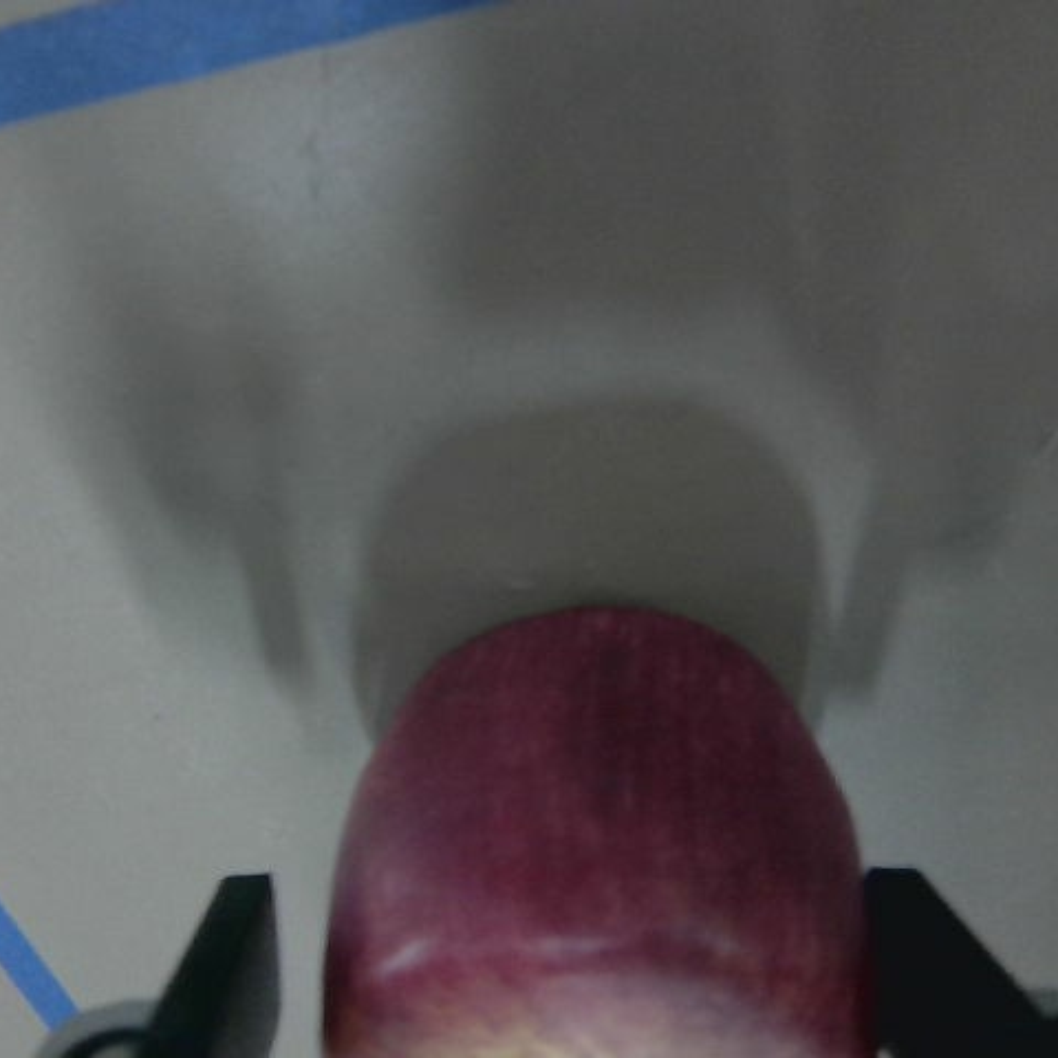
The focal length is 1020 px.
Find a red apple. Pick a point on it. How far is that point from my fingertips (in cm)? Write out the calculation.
Where the fingertips would meet: at (561, 899), depth ≈ 16.0 cm
Red apple: at (600, 849), depth ≈ 11.9 cm
Forward = object depth − fingertip depth = 11.9 − 16.0 = -4.1 cm
Right of the fingertips ≈ 0.1 cm
Down from the fingertips ≈ -2.1 cm
Distance = √(forward² + right² + down²) = √((-4.1)² + 0.1² + (-2.1)²) = 4.6 cm
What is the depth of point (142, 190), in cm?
12.5
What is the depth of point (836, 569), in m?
0.150
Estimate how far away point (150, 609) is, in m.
0.159
